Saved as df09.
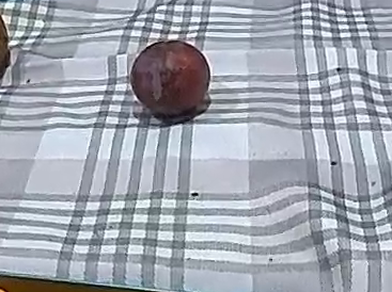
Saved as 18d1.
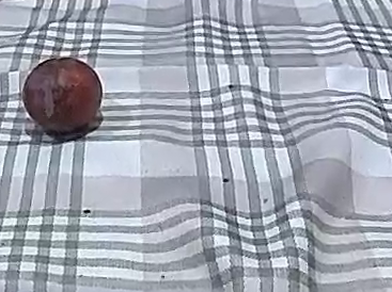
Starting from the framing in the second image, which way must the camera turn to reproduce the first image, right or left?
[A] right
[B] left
B
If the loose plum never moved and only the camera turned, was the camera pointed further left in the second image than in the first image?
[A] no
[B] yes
A
